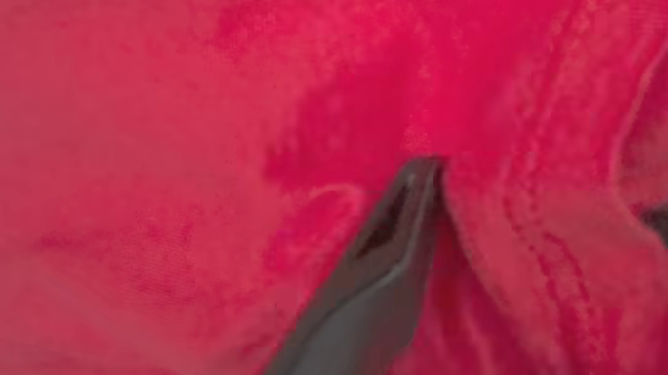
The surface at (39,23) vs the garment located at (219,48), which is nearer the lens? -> The garment located at (219,48) is nearer.
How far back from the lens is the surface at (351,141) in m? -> 0.116 m, roughly.
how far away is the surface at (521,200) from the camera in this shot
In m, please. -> About 0.091 m from the camera.
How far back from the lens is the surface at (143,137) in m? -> Maybe 0.143 m.
